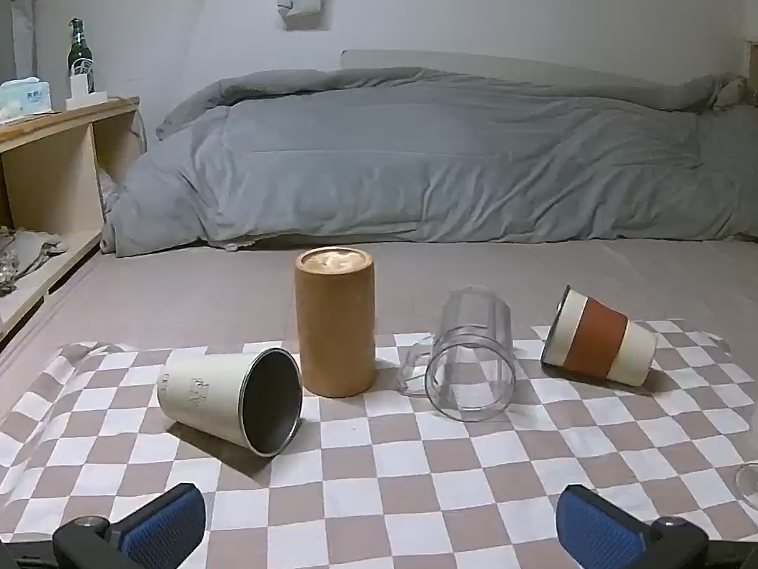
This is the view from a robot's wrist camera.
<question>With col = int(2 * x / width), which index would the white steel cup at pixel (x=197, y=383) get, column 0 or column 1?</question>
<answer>column 0</answer>
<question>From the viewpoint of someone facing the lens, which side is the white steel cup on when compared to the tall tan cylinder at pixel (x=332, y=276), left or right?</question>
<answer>right</answer>
